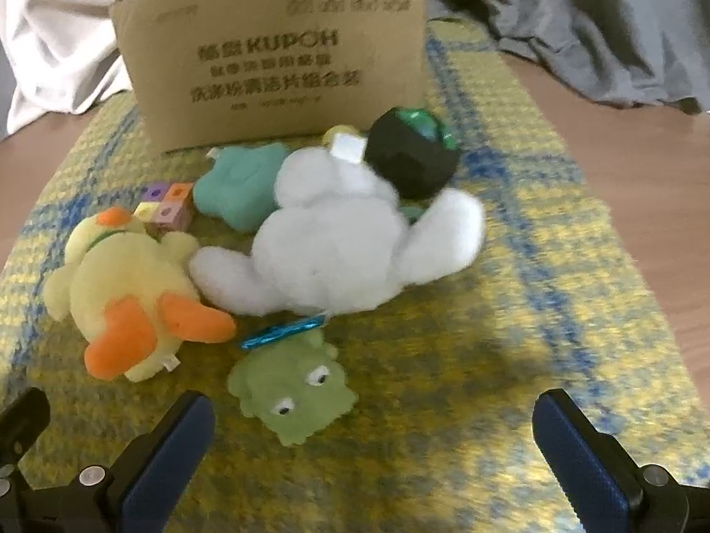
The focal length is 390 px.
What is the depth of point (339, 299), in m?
0.18
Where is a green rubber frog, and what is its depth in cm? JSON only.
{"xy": [291, 381], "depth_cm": 14.4}
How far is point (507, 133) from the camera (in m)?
0.31
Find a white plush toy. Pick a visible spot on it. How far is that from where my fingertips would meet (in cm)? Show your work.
Where the fingertips would meet: pixel (374, 388), depth ≈ 12.9 cm
White plush toy: pixel (336, 248), depth ≈ 17.1 cm
Forward = object depth - fingertip depth = 17.1 - 12.9 = 4.2 cm
Right of the fingertips ≈ -1.6 cm
Down from the fingertips ≈ -5.1 cm
Total distance = √(forward² + right² + down²) = √(4.2² + (-1.6)² + (-5.1)²) = 6.8 cm
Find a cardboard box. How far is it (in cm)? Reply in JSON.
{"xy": [291, 40], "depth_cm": 23.0}
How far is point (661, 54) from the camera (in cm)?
31.9
